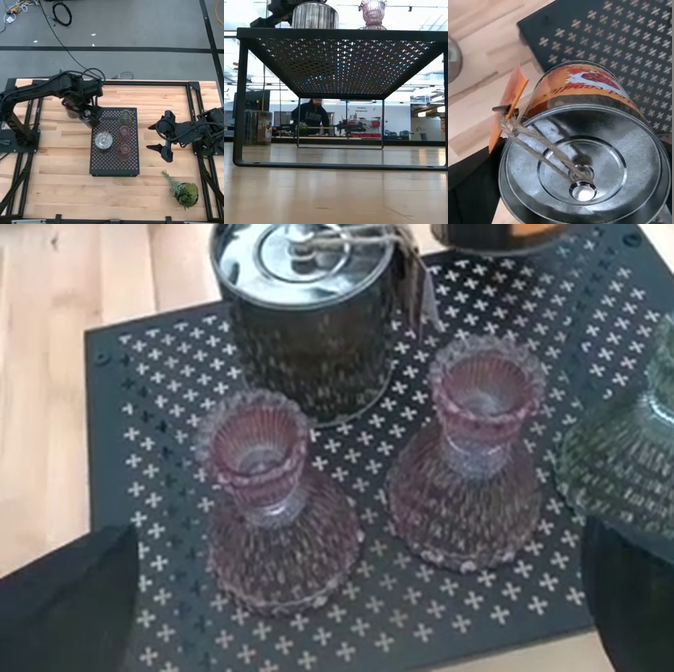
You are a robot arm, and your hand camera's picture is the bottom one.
how far left right up down to get on the silvery metal cup-like holder at (308, 294)
[cm] Digits only. Use signs: + is right and down. -> [-0.9, -1.6]
Let me know the depth of the silvery metal cup-like holder at (308, 294). [cm] Digits only. -> 25.5
